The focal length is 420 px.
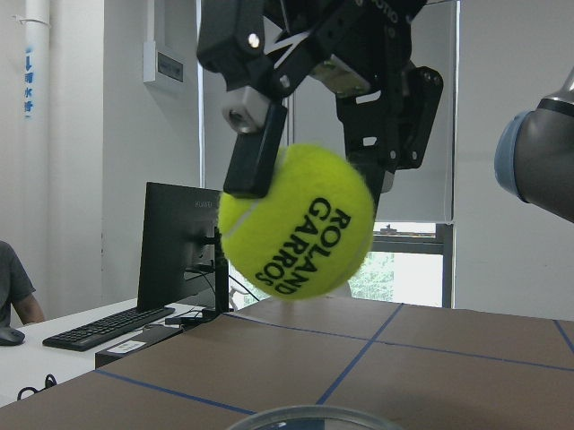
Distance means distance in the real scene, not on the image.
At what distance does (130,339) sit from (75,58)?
1889 millimetres

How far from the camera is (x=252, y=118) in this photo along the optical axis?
16.0 cm

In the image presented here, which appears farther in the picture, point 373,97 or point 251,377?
point 251,377

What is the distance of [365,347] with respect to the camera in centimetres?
87.1

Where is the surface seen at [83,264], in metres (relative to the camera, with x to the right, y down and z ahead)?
(-1.107, 0.262, 2.268)

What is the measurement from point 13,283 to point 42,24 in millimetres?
1437

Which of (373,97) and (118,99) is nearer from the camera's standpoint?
(373,97)

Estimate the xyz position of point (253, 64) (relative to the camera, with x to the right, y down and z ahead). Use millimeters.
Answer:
(-13, -58, 159)

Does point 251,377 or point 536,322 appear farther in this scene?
point 536,322

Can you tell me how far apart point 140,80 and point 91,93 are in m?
0.328

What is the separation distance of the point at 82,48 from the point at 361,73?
249.4cm

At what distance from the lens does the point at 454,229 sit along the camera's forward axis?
2361 millimetres

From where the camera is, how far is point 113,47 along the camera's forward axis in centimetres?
228.2

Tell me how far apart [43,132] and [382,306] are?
6.725 feet

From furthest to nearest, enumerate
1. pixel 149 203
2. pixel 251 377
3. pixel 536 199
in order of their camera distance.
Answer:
pixel 149 203, pixel 251 377, pixel 536 199

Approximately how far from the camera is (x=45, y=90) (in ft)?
7.422

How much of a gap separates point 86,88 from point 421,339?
2144 mm

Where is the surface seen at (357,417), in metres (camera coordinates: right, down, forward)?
(0.098, 0.281, 0.581)

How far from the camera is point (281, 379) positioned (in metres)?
0.706

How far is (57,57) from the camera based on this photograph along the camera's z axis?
230.9cm

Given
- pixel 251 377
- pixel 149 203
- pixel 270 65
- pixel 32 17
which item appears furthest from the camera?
pixel 32 17

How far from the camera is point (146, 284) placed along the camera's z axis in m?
1.000

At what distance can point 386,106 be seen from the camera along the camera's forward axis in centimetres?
21.7
